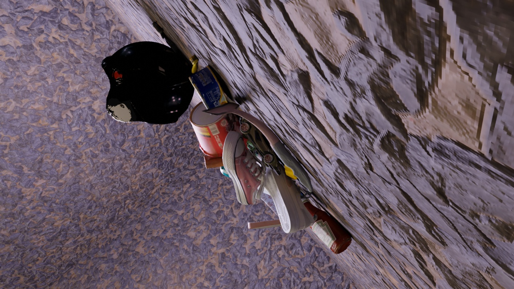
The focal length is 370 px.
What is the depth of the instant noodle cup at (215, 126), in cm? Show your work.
Edges: (230, 114), (212, 157)
True size: about 12.4 cm
Size in pixels = sqrt((230 - 212)^2 + (157 - 114)^2) = 47 px
Distance from the camera = focal length * true size / size in pixels = 370 * 12.4 / 47 = 97.6 cm
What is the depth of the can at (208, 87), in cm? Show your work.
Edges: (198, 70), (218, 106)
True size: about 9.1 cm
Size in pixels = sqrt((218 - 198)^2 + (106 - 70)^2) = 41 px
Distance from the camera = focal length * true size / size in pixels = 370 * 9.1 / 41 = 82.1 cm
